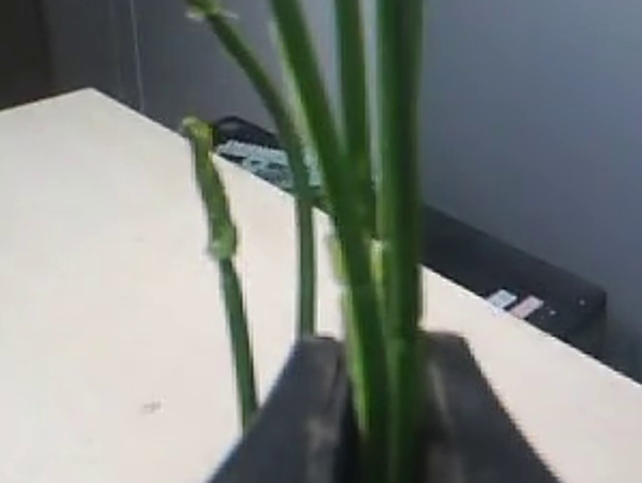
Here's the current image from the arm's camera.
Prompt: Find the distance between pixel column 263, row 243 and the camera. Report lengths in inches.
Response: Looks like 27.5 inches.

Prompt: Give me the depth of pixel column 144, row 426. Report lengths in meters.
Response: 0.546 meters from the camera.

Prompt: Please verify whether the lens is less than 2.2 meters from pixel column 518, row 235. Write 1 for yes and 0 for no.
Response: 1

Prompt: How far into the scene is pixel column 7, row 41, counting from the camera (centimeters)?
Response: Approximately 170.3 centimeters.

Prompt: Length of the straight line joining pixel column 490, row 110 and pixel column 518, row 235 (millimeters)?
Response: Best guess: 123 millimeters.

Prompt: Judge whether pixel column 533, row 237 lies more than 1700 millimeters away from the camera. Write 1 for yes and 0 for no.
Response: 0

